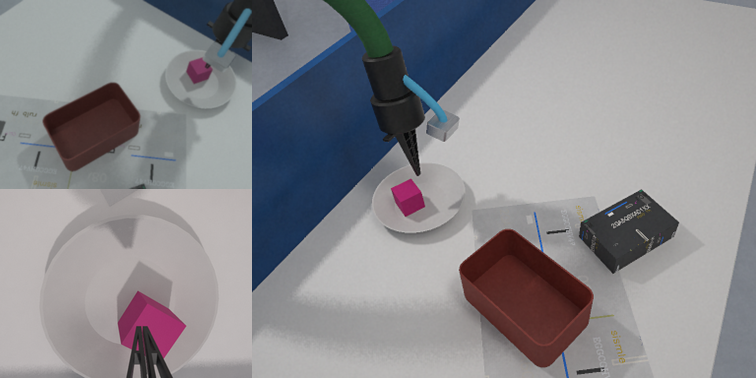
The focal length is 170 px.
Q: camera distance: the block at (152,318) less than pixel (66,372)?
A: Yes
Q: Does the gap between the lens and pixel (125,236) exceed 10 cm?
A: Yes
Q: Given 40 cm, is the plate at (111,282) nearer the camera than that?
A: Yes
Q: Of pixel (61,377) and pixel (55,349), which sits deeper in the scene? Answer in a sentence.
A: Of pixel (61,377) and pixel (55,349), the more remote from the camera is pixel (61,377).
